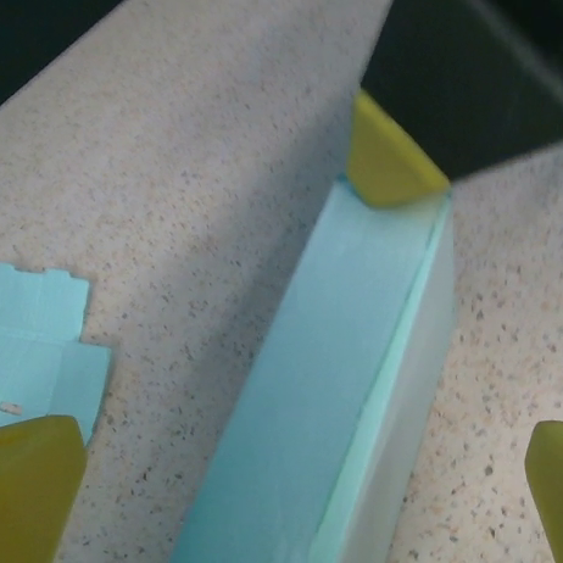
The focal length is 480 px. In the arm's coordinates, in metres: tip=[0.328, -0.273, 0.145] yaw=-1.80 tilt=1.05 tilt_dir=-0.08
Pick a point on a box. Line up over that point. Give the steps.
Box: pixel (334, 380)
Going straight down, the gripper lands at: (332, 467)
Offset right in the image: about 0.001 m
Offset up in the image: about 0.022 m
Image right, in the arm's axes = (cos(yaw), sin(yaw)) = (cos(-1.80), sin(-1.80)) = (-0.227, -0.974)
Image up, in the arm's axes = (-sin(yaw), cos(yaw)) = (0.974, -0.227)
Move = offset right * image right + offset up * image up = 0.001 * (-0.227, -0.974) + 0.022 * (0.974, -0.227) = (0.021, -0.006) m
New position = tip + move = (0.328, -0.273) + (0.021, -0.006) = (0.349, -0.279) m
Distance to move = sqrt(0.021^2 + (-0.006)^2) = 0.022 m
Lined up before moving (within 0.02 m)? 0.022 >= 0.02, so no
